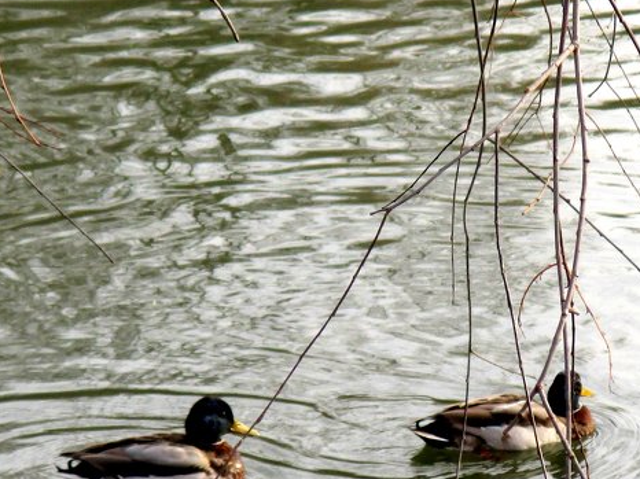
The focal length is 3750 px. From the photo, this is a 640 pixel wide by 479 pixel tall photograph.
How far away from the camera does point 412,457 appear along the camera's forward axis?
14.1m

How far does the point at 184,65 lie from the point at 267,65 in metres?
0.50

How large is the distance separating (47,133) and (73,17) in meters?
3.81

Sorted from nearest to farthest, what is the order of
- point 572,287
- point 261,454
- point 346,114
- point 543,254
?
point 572,287 < point 261,454 < point 543,254 < point 346,114

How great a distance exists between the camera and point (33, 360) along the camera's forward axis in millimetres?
15720

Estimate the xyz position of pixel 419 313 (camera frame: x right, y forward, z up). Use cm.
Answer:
(43, 1632, -32)

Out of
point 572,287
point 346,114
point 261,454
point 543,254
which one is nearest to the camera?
point 572,287

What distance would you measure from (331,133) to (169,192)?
1.74m

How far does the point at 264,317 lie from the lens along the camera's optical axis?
1627 centimetres

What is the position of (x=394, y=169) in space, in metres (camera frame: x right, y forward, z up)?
(0.39, 19.45, 0.36)

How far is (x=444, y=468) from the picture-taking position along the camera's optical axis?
13.9 metres

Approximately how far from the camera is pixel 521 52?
23.1 m

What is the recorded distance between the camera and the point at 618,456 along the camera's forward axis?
1431 cm

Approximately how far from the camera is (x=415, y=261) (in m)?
17.4

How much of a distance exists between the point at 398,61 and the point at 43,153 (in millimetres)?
3469

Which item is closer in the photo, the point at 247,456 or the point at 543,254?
the point at 247,456

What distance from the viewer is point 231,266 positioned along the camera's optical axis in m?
17.3

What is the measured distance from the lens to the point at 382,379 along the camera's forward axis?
15.2 meters

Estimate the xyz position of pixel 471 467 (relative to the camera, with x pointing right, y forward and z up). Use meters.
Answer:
(0.57, 14.19, -0.86)

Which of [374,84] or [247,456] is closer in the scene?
[247,456]

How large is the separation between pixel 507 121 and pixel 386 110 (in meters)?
16.8

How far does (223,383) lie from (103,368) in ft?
1.85

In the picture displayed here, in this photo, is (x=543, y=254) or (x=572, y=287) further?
(x=543, y=254)
